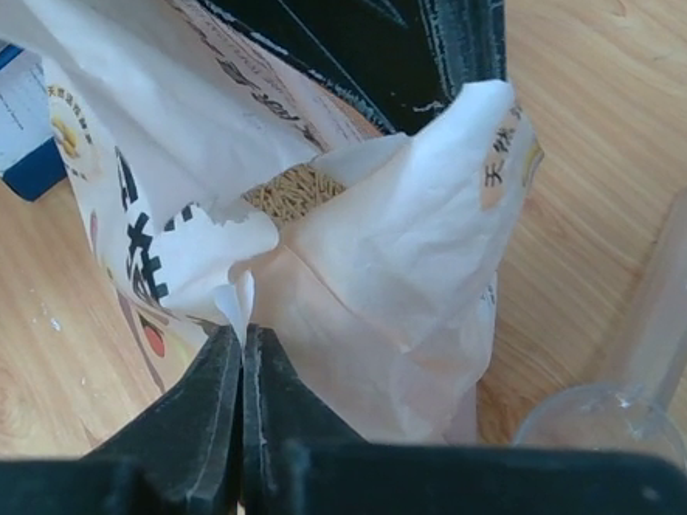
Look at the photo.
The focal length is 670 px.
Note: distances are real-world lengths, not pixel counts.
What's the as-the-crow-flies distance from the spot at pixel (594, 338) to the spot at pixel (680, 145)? 10.8 cm
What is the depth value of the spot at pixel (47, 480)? 3.2 cm
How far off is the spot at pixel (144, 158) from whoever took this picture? 12.8 cm
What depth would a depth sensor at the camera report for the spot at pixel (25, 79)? 36.7 cm
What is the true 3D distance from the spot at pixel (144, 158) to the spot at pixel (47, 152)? 26.3 cm
